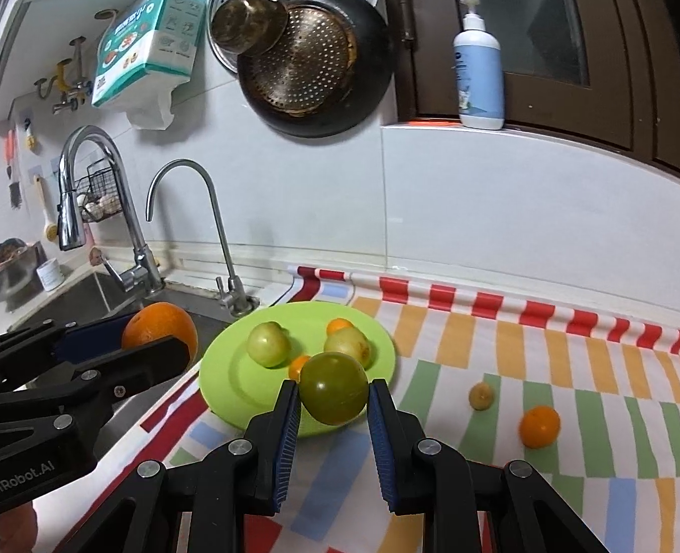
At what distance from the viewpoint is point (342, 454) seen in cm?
23.5

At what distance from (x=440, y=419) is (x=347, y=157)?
33.9 centimetres

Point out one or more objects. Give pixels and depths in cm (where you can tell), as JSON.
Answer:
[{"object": "small orange", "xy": [539, 426], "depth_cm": 20.3}, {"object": "striped cloth", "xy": [605, 362]}, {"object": "green round fruit", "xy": [334, 388], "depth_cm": 10.7}, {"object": "small tan fruit", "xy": [481, 395], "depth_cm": 25.6}]

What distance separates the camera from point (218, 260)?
582 millimetres

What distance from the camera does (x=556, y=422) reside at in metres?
0.20

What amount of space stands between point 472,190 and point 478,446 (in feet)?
0.95

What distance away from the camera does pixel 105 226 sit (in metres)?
0.80

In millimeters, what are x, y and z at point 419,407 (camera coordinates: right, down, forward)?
(79, 126, 276)

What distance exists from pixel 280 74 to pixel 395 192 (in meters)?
0.22

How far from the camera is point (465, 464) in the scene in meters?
0.07

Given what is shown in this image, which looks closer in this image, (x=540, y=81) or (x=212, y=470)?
(x=212, y=470)

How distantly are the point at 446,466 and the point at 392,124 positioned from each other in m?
0.39

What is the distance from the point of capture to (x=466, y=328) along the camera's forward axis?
38.0 cm

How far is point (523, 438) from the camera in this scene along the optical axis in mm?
211

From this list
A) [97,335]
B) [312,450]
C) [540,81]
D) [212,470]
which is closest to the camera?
[212,470]

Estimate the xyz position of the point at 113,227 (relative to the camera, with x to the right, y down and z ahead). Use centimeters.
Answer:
(-70.8, -17.1, 77.6)

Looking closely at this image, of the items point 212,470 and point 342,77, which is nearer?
point 212,470

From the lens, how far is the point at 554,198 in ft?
1.01
